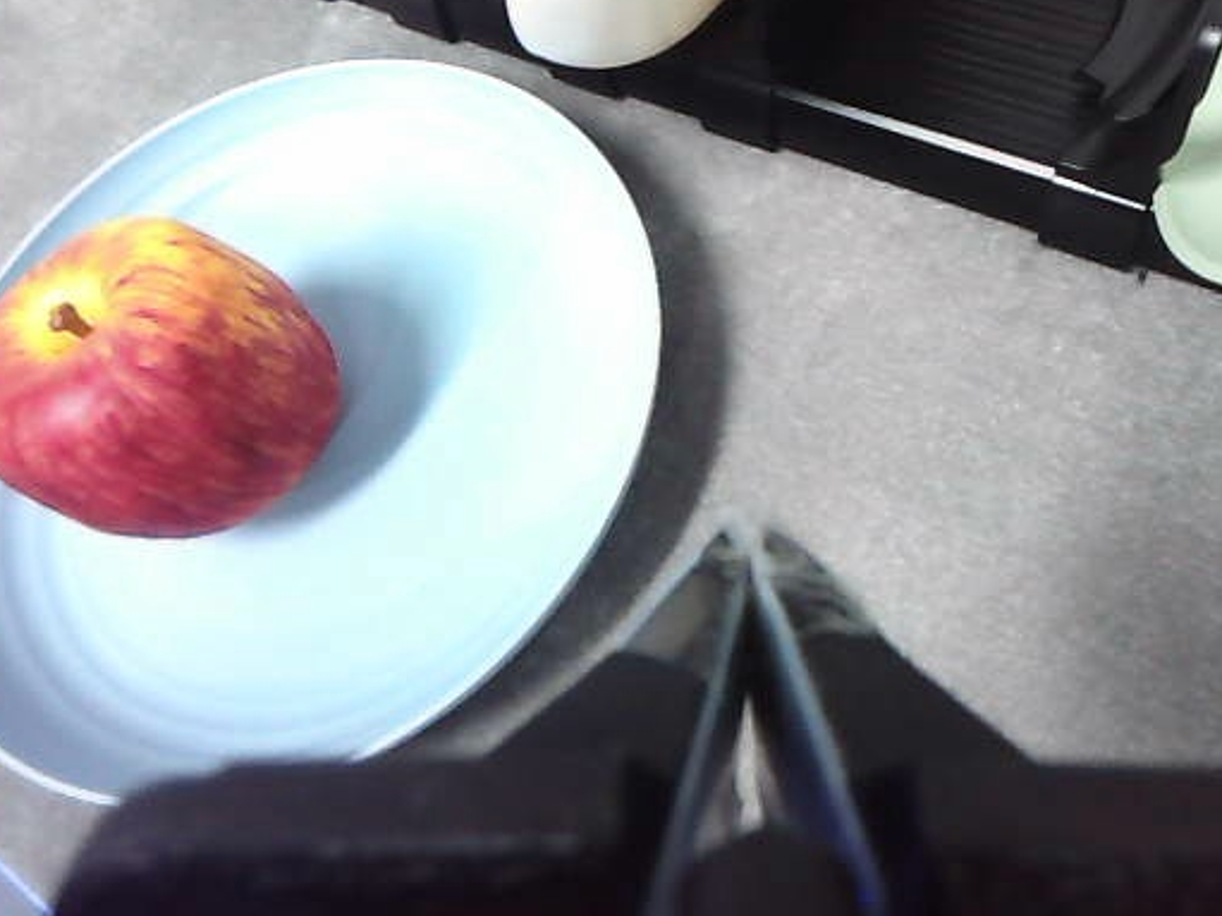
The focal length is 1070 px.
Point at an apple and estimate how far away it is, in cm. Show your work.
Pixel: (147, 379)
Endpoints: (71, 518), (234, 247)
Size in pixels = √((234 − 71)² + (518 − 247)²) = 316 px
Physical size ≈ 6.7 cm
Depth = focal length × physical size / size in pixels = 1070 × 6.7 / 316 = 22.7 cm
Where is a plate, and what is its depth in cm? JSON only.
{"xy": [448, 395], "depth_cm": 28.0}
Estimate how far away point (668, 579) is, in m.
0.255
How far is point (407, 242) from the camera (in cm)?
30.4
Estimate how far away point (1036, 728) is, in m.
0.225
